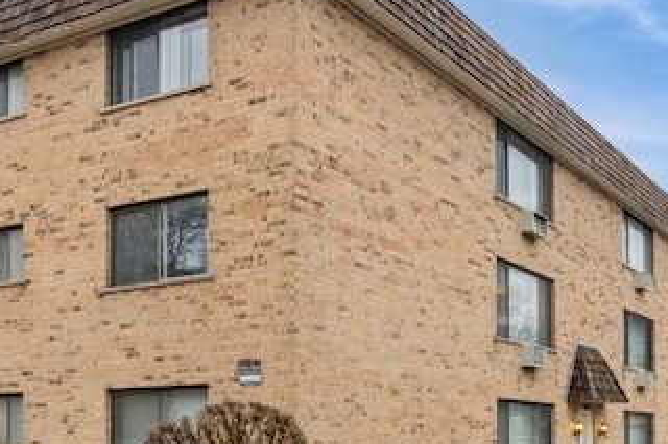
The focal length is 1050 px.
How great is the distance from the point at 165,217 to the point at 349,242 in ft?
8.24

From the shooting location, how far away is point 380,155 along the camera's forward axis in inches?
573

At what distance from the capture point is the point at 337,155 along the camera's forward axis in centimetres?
1362

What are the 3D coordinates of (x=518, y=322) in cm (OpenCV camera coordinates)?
(333, 180, 1875)

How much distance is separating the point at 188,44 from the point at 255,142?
2.00 metres

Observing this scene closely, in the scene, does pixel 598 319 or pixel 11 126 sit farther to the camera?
pixel 598 319

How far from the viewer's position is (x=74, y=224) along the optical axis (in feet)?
49.4

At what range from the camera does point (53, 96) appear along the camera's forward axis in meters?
15.6

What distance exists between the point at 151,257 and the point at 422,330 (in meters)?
4.02

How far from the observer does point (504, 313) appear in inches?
712

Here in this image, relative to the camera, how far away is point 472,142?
17.2 meters

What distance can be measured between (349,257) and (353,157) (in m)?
1.37

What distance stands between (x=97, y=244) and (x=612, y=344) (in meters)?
13.1

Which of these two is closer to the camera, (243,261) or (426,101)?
(243,261)

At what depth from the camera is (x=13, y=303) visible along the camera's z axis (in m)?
15.7

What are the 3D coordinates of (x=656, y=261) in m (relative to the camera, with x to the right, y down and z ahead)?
(8.66, 1.07, 27.73)

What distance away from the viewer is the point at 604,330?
22.9 meters

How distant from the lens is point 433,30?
49.8 ft

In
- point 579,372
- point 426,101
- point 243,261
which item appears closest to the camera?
point 243,261

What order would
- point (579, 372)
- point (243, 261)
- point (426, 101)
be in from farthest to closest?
1. point (579, 372)
2. point (426, 101)
3. point (243, 261)

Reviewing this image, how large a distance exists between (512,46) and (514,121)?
13.9 ft

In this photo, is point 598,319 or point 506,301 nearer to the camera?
point 506,301

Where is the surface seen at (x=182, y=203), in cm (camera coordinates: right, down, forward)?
(-200, -25, 1398)
